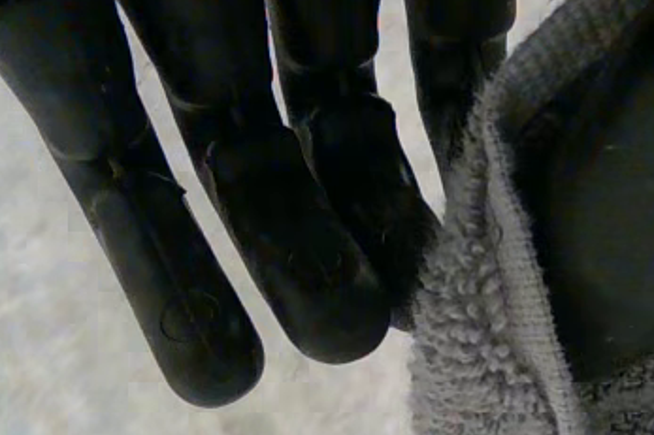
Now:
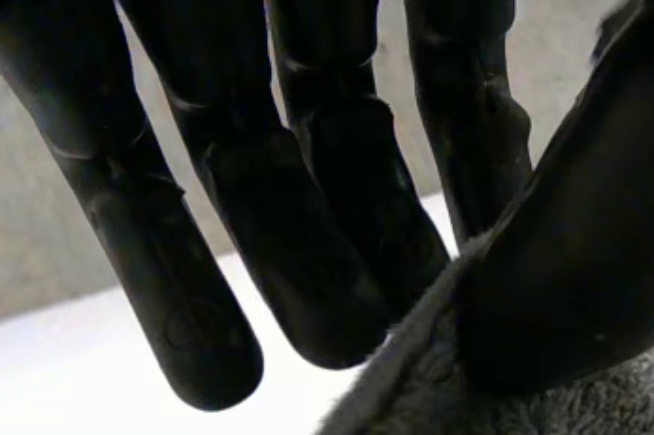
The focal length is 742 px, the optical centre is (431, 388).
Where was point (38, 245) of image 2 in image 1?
out of view
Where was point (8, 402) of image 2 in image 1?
out of view
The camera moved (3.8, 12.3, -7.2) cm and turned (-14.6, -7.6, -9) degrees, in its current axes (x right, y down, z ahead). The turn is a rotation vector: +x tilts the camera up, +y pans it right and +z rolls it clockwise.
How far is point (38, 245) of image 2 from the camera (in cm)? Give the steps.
In image 1: out of view, so can't triangulate
Estimated depth ≈ 64.9 cm
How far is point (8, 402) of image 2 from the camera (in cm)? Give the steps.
In image 1: out of view, so can't triangulate
Estimated depth ≈ 49.5 cm
